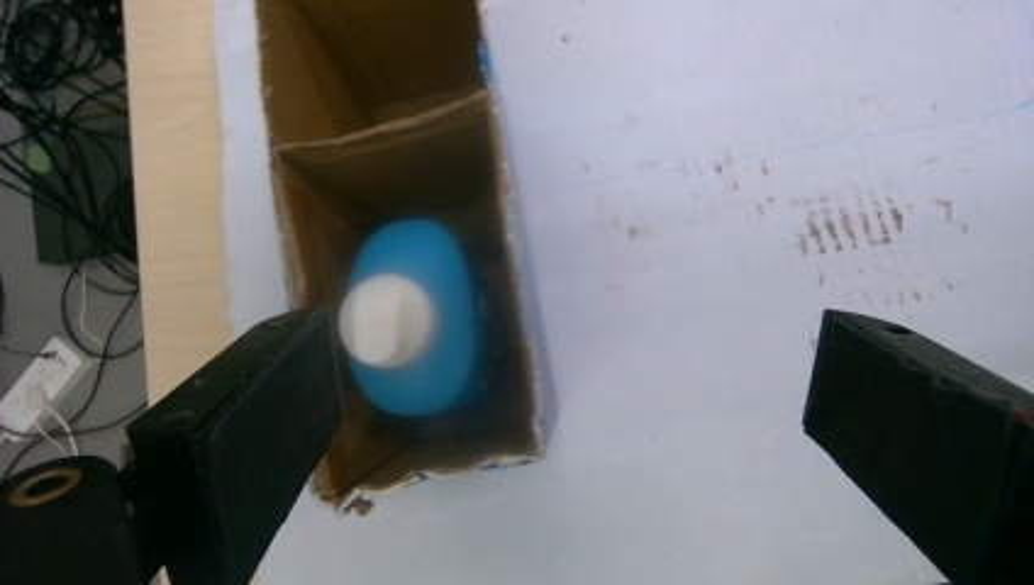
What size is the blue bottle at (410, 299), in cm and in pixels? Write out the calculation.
True size ~ 8.2 cm
Edges: (410, 220), (410, 415)
Size in the image = 415 - 220 = 195 px
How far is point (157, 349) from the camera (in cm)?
41.8
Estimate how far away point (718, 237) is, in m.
0.37
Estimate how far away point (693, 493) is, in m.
0.36
